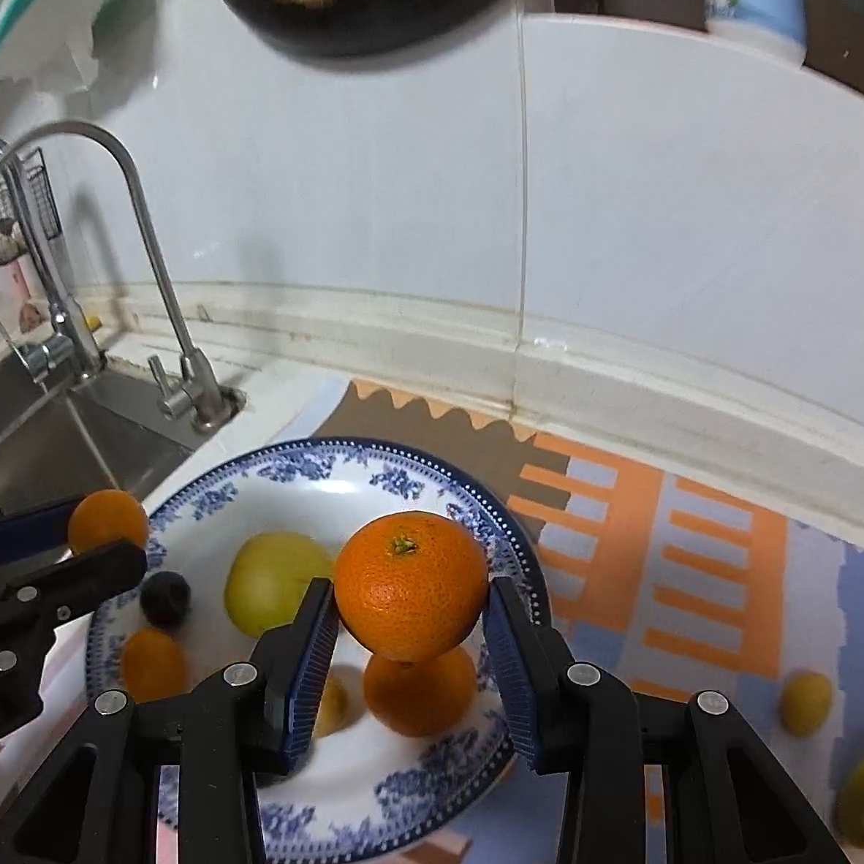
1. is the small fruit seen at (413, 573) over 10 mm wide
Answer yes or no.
Yes.
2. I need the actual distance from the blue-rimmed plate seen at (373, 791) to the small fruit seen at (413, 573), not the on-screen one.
About 95 mm.
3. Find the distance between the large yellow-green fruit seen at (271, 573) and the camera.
About 157 mm.
